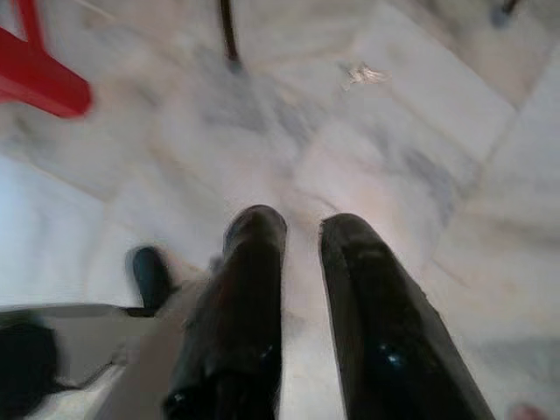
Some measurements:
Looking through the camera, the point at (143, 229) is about 66 cm away.
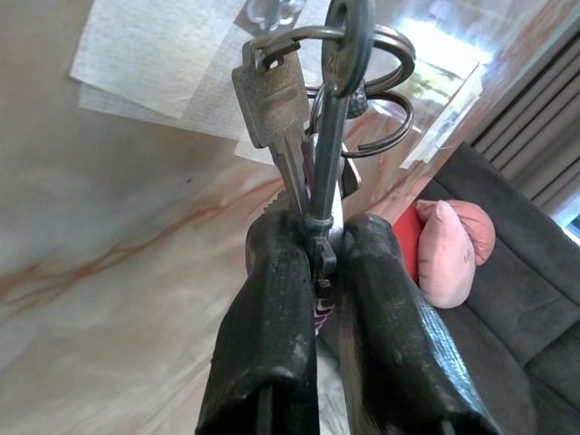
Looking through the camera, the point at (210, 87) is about 11 cm away.
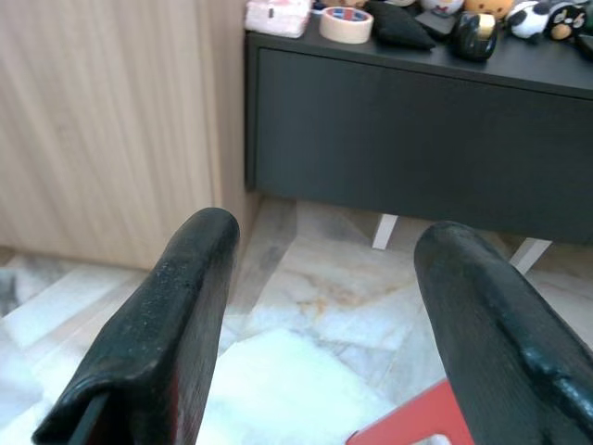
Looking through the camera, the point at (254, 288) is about 98 cm away.
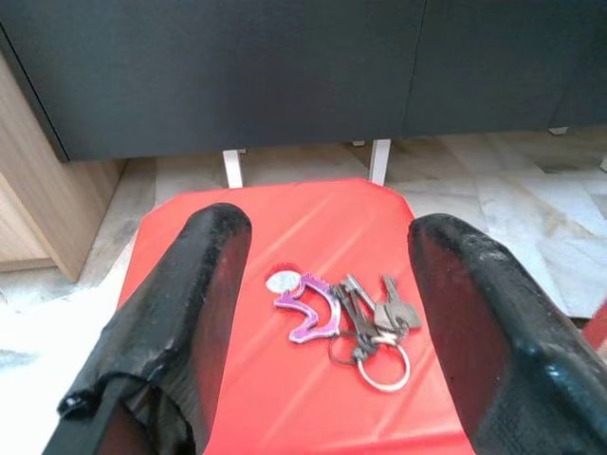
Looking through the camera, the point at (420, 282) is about 10 cm away.
